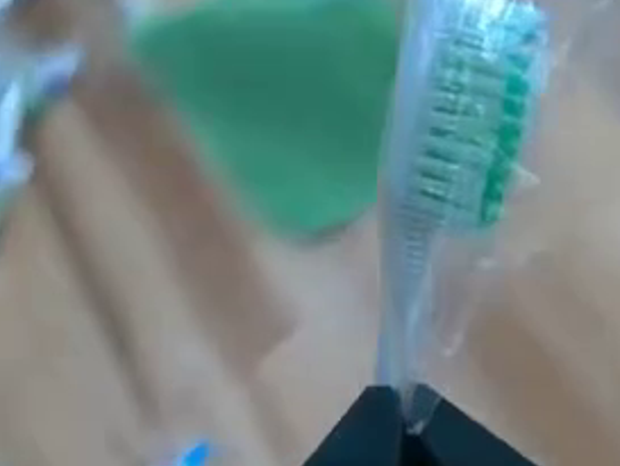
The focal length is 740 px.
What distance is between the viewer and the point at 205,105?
1.312 feet

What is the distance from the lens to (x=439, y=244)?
0.11 m

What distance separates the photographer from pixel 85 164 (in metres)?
0.42

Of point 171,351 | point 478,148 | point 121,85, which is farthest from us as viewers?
point 121,85

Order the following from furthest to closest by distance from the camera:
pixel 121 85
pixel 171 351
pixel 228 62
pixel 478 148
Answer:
pixel 121 85, pixel 228 62, pixel 171 351, pixel 478 148

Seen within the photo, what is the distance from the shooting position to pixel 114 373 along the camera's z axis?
350mm

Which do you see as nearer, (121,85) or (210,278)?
(210,278)

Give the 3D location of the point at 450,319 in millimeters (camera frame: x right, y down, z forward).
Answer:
(58, 36, 302)

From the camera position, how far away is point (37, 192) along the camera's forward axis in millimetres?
425

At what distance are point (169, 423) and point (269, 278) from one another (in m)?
0.08

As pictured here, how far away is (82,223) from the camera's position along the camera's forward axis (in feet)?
1.32

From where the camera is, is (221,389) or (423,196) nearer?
(423,196)

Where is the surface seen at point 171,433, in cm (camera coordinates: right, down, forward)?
(-6.1, 8.9, 32.5)

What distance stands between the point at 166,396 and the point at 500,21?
26.0cm

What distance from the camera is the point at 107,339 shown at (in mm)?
361

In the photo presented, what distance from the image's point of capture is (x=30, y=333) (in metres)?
0.38

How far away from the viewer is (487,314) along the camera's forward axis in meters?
0.30

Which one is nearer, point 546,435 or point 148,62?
point 546,435

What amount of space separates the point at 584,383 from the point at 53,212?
29.1 cm

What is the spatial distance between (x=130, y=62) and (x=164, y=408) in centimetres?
21.4

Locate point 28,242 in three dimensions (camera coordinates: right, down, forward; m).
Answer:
(-0.154, 0.006, 0.410)

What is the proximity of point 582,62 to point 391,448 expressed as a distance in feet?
0.97

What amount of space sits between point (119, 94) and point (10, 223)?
3.78 inches
